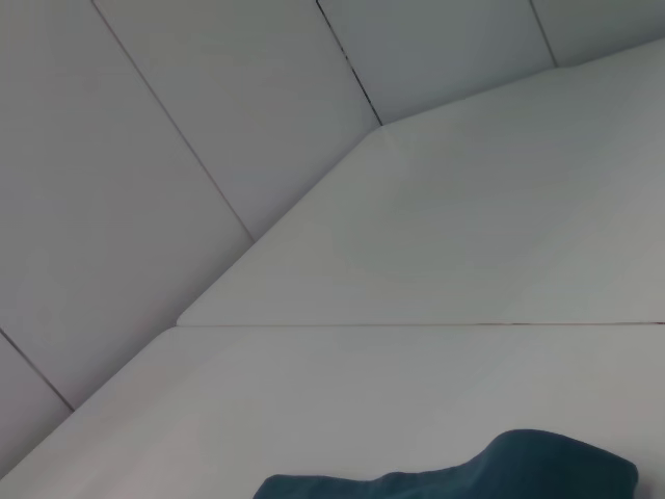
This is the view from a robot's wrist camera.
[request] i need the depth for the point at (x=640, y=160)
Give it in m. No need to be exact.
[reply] Depth: 0.61 m.
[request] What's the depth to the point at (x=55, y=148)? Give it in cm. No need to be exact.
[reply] Close to 89 cm.
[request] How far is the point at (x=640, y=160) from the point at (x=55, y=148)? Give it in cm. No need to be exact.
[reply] My estimate is 75 cm.
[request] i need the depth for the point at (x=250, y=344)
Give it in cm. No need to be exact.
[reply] Close to 73 cm.
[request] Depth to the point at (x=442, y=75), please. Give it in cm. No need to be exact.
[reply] About 112 cm.
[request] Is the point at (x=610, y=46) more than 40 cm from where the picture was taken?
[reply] yes
